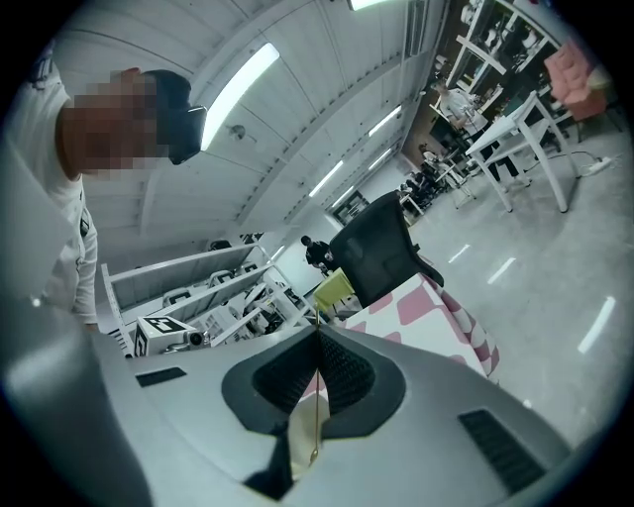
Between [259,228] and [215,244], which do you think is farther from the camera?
[259,228]

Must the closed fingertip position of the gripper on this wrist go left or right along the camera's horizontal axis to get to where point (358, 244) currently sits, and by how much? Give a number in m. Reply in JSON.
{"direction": "right", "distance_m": 0.155}

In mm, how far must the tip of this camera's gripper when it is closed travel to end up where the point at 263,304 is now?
1709

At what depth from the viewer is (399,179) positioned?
178.74 inches

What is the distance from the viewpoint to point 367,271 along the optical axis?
57.2cm

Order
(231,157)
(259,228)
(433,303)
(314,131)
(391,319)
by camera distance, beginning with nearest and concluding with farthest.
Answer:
(433,303)
(391,319)
(231,157)
(314,131)
(259,228)

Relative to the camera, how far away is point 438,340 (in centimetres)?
13.9

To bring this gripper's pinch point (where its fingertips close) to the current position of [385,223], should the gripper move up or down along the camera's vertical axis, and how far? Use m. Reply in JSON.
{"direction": "up", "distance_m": 0.179}

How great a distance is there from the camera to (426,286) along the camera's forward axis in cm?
24.4

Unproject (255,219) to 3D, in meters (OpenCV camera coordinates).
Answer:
(-1.548, -0.810, 3.497)

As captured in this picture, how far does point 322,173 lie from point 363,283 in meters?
4.17

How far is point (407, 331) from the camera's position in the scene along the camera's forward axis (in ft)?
0.64

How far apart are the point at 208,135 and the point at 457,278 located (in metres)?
2.77

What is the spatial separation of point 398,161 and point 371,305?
5938mm

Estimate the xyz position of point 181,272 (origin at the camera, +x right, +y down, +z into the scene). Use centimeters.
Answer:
(-149.3, 22.7, 130.7)

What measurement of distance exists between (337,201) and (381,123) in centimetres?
261.5

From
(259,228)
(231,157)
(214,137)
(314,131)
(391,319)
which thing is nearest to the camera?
(391,319)

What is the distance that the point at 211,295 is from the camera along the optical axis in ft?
4.31

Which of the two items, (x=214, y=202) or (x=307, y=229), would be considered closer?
(x=214, y=202)

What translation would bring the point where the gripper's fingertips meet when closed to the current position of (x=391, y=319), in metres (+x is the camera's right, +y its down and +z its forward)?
(0.145, 0.073, 0.145)

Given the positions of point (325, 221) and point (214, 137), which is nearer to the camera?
point (214, 137)

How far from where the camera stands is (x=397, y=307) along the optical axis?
0.27 m

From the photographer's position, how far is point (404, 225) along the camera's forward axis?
693 mm

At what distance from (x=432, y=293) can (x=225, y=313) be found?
5.96 meters

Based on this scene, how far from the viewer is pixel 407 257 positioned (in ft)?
2.40

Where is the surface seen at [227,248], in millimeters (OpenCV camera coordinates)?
(-1277, -58, 1932)

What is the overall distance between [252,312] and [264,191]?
225.4 centimetres
